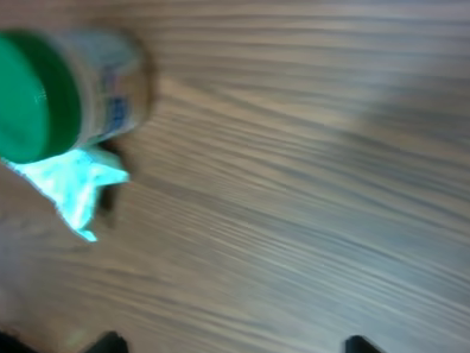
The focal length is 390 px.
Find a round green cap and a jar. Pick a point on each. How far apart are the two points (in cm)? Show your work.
Round green cap: at (14, 81), depth ≈ 18.4 cm
Jar: at (51, 87), depth ≈ 18.5 cm
Offset in the image plane ≈ 1.8 cm
Depth offset = 18.5 − 18.4 = 0.1 cm
Distance = √(offset in the image plane² + depth offset²) = √(1.8² + 0.1²) = 1.8 cm
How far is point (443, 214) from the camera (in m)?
0.200
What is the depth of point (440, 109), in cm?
18.2
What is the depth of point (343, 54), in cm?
19.2
